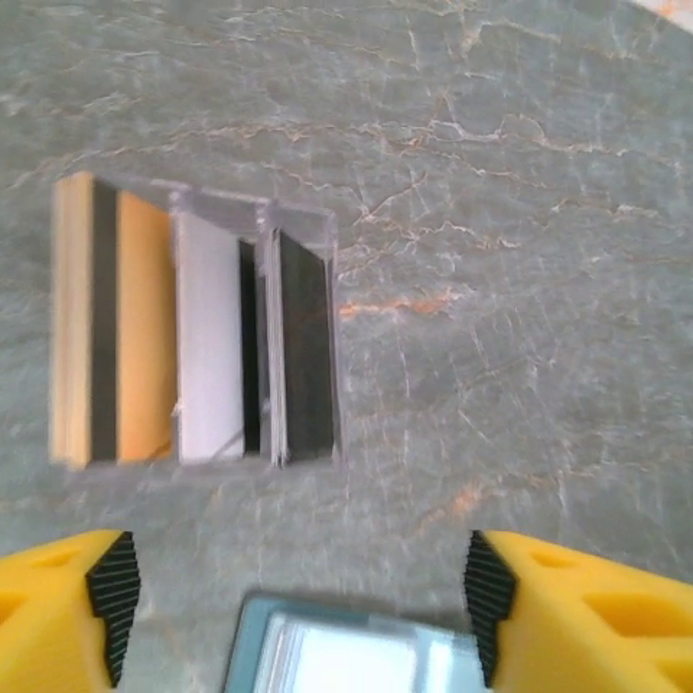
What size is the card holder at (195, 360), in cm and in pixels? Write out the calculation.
Physical size: about 9.6 cm
Edges: (195, 188), (195, 467)
Size in pixels = 467 - 188 = 279 px
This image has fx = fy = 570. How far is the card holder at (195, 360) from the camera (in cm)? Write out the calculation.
Depth = focal length * physical size / size in pixels = 570 * 9.6 / 279 = 19.6 cm
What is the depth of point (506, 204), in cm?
31.6
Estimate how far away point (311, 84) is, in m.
0.286
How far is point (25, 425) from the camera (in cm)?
22.2
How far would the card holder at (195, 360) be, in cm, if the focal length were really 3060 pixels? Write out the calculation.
Depth = focal length * physical size / size in pixels = 3060 * 9.6 / 279 = 105.3 cm
